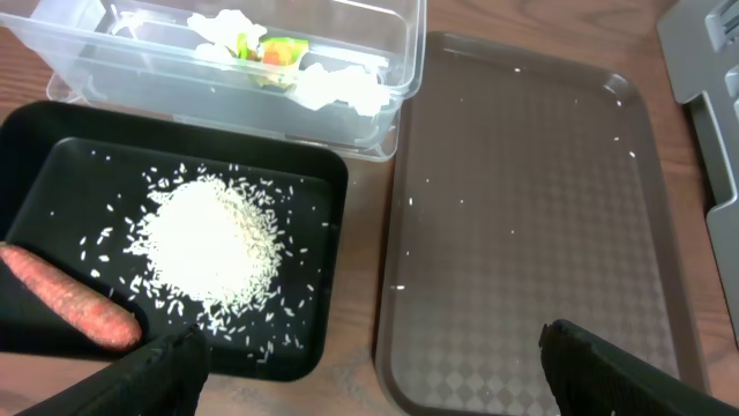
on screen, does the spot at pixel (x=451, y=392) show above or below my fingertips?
below
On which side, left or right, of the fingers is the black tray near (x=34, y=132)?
left
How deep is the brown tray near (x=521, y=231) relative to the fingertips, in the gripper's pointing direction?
25.7 cm
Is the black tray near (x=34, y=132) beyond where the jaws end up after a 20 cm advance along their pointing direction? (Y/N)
Y
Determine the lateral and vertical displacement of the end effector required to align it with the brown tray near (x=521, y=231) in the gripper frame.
right by 15.0 cm, then down by 11.4 cm
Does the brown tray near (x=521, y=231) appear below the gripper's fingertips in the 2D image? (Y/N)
N
